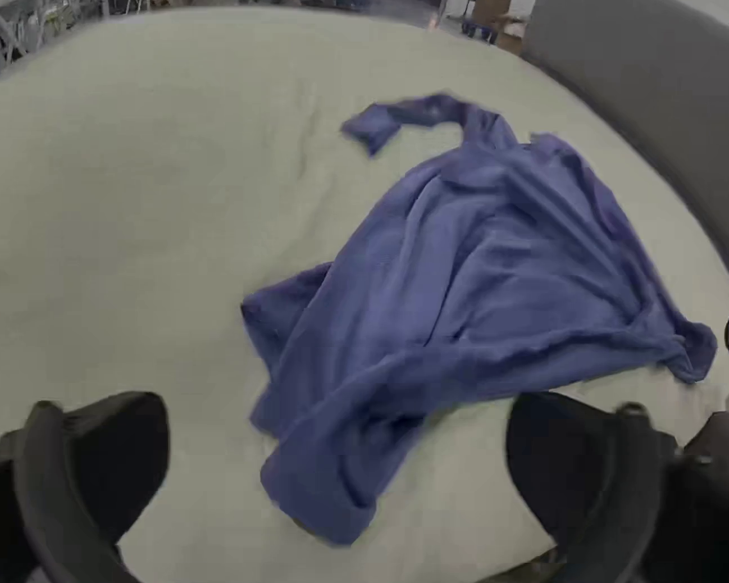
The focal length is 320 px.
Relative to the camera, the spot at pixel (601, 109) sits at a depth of 76.2 centimeters.
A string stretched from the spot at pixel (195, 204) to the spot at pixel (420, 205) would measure 20.4 centimeters.
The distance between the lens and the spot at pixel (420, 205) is 28.4 centimeters.
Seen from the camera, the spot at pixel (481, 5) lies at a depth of 343.5 centimeters.
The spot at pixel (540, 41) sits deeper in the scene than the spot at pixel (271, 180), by 64.0 centimeters.
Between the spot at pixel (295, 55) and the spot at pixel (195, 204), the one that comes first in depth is the spot at pixel (195, 204).
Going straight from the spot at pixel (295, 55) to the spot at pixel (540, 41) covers 112.2 centimeters.
